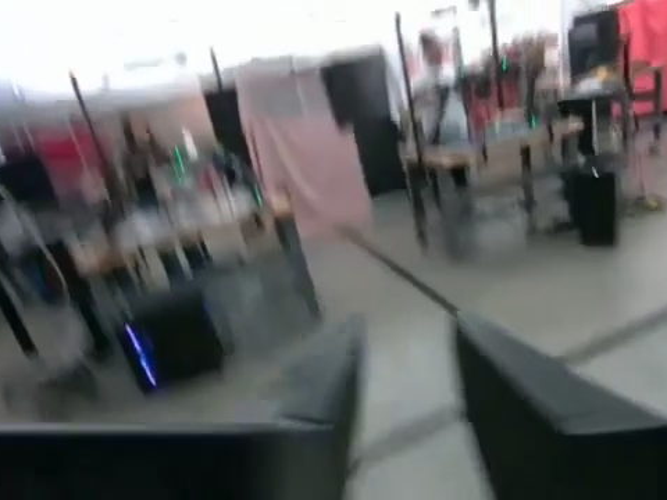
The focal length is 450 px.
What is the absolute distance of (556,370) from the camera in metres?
0.069

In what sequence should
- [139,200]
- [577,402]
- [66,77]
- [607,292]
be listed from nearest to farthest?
[577,402], [607,292], [139,200], [66,77]

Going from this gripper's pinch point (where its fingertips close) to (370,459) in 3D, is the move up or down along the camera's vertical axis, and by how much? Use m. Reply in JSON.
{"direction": "down", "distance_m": 0.853}

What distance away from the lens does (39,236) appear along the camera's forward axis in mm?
2997

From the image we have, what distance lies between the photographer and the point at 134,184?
331.9 centimetres

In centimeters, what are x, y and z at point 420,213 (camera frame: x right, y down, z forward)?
(75.2, -31.6, 382.1)

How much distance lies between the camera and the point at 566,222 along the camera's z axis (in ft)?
11.528

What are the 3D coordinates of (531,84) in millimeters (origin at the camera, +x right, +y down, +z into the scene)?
(1610, -1349, 3524)

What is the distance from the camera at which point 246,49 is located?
4246 millimetres

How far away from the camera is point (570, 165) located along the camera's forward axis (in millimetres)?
3272

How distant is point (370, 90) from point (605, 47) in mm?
2181

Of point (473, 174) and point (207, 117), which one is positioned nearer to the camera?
point (473, 174)

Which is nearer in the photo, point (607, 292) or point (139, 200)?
point (607, 292)

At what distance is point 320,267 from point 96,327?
1.821 m

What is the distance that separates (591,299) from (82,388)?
3283mm

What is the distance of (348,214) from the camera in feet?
15.916

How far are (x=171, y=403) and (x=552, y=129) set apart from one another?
10.535 feet

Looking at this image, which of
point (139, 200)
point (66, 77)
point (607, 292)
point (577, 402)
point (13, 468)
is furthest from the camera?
point (66, 77)

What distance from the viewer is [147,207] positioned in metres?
3.333

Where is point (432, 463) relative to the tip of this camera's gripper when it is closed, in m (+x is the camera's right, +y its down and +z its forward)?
(0.376, 0.825, 1.634)

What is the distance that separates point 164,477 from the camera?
0.037 meters

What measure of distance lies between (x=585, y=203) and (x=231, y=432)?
3.566 meters

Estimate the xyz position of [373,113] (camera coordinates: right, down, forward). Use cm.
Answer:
(41.6, -140.5, 461.3)

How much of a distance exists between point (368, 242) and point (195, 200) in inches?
72.64

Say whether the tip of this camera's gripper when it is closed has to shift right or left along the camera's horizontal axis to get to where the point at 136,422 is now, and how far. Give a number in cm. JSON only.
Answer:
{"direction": "left", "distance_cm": 110.0}

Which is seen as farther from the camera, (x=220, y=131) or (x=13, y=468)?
(x=220, y=131)

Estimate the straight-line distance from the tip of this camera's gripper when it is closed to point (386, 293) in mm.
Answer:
3247
